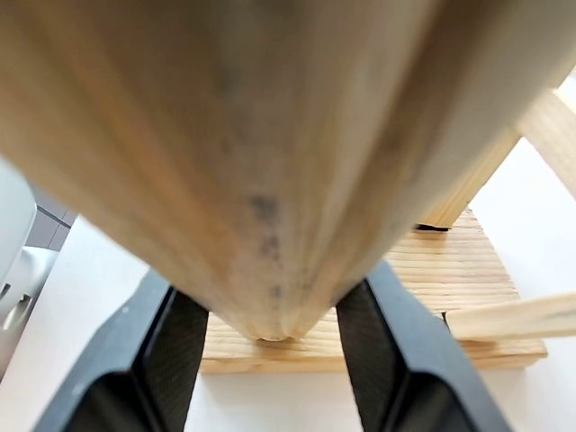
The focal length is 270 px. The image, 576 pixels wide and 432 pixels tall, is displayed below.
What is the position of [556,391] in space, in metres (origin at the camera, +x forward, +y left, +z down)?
(0.187, -0.193, 0.113)

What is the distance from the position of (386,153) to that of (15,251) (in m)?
0.24

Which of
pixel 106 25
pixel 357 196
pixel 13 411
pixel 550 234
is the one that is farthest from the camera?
pixel 550 234

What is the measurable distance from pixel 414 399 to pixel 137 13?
0.08m

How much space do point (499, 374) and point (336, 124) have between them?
242 millimetres

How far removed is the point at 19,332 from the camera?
193mm

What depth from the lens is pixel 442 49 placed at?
34 mm

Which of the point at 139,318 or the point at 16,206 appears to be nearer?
the point at 139,318

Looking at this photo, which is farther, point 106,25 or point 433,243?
point 433,243

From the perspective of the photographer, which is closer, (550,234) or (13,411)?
(13,411)

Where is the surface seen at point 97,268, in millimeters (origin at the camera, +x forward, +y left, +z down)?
(223, 151, 31)

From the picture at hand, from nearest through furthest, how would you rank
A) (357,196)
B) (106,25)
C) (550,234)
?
1. (106,25)
2. (357,196)
3. (550,234)

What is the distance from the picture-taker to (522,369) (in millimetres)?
196

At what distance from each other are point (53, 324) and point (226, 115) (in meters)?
0.24

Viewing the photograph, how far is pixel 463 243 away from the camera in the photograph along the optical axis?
21.3cm

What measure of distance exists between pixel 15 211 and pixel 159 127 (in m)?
0.23

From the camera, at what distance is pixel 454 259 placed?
7.90 inches

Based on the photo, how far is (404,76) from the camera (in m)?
0.04

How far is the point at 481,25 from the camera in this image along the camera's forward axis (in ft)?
0.11

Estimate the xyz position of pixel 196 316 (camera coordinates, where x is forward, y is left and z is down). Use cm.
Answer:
(8.0, 2.5, 2.5)

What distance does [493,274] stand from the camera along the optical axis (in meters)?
0.19

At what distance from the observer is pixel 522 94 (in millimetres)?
39

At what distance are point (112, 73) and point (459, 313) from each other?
0.626 ft
